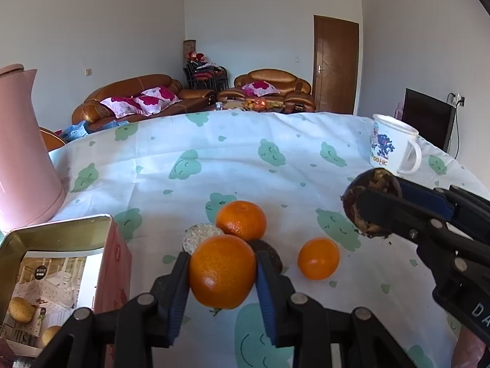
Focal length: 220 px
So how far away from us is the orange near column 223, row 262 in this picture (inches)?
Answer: approximately 3.9 in
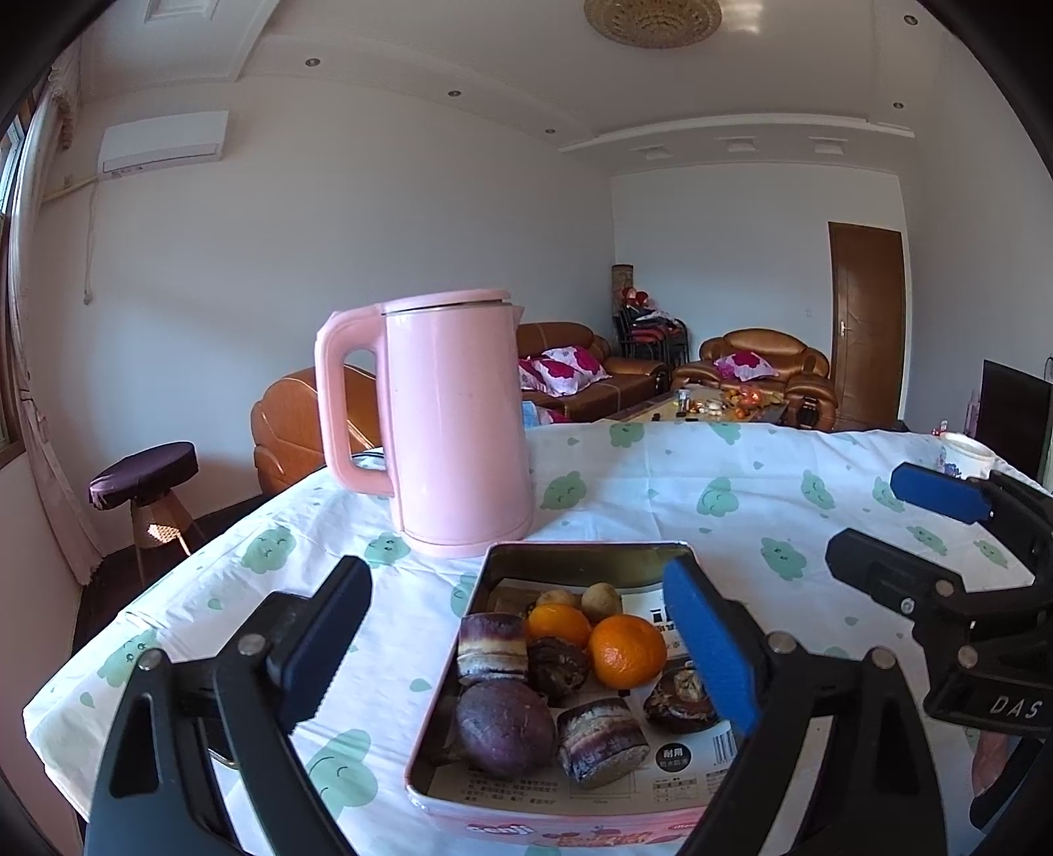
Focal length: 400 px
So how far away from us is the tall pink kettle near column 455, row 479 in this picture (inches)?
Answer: approximately 13.4 in
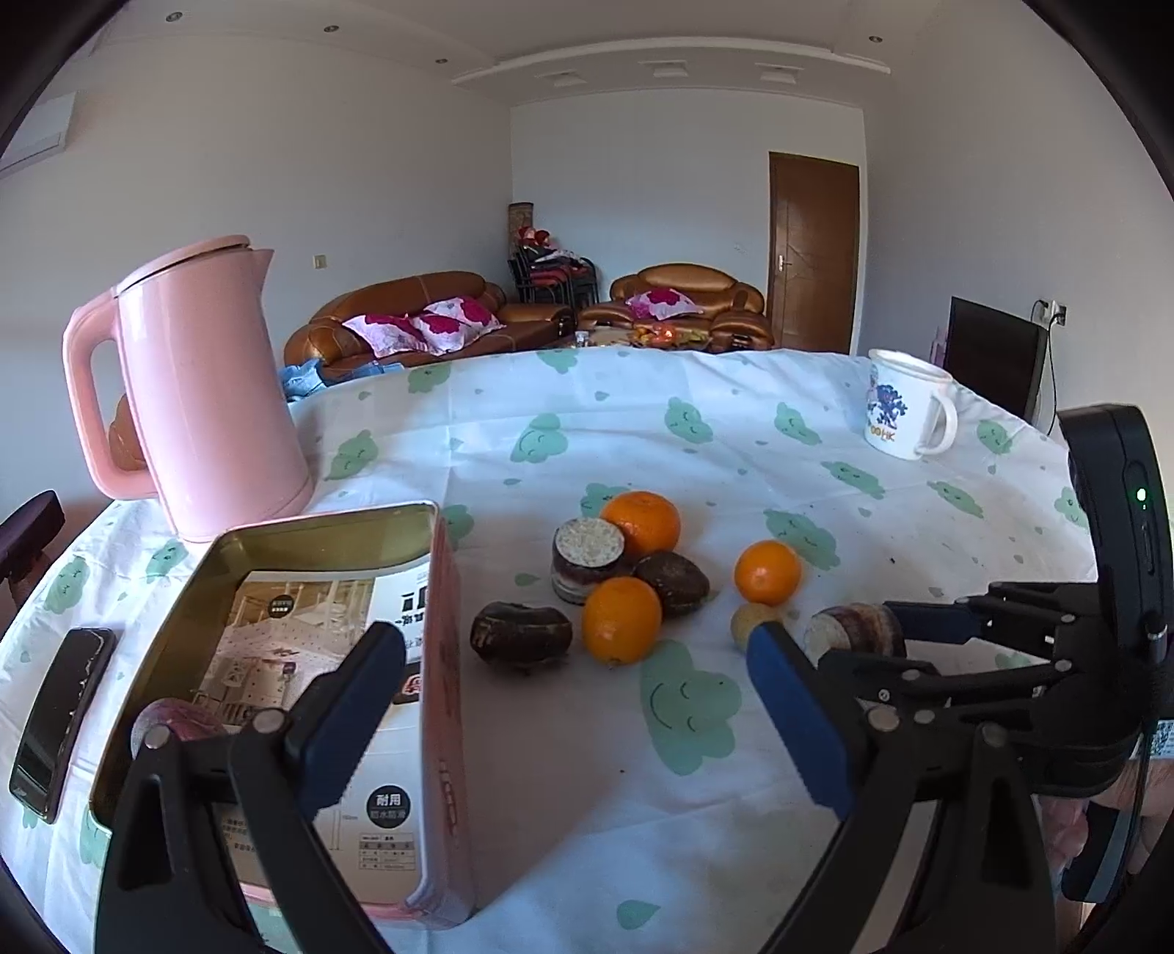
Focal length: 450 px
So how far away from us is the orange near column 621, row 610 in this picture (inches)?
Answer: approximately 7.2 in
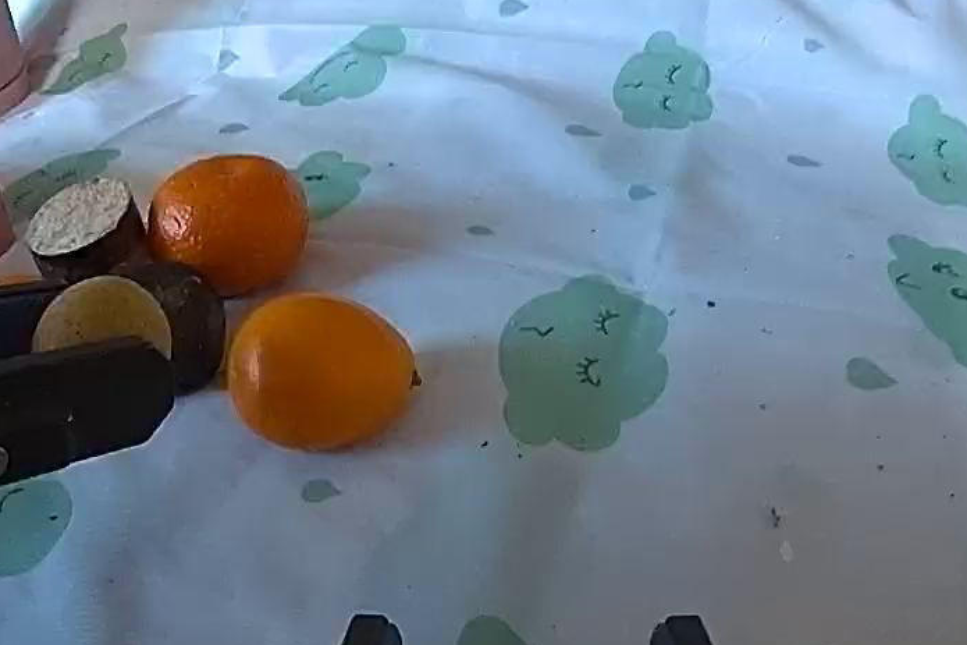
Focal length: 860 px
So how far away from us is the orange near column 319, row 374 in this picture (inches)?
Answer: approximately 6.9 in
